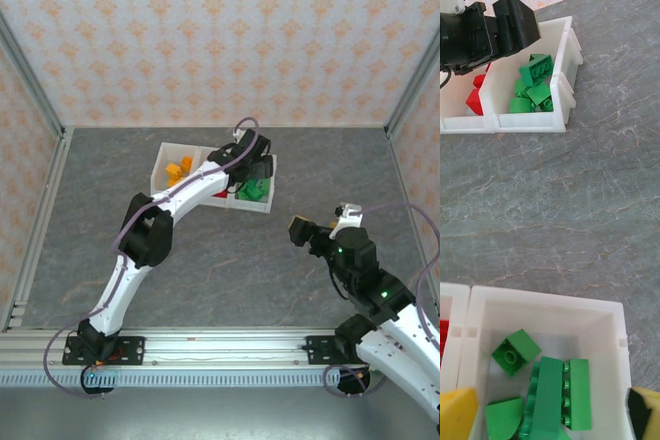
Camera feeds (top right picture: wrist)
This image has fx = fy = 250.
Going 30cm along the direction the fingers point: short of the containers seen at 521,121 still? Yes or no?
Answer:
No.
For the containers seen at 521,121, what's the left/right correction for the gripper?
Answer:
5.0cm left.
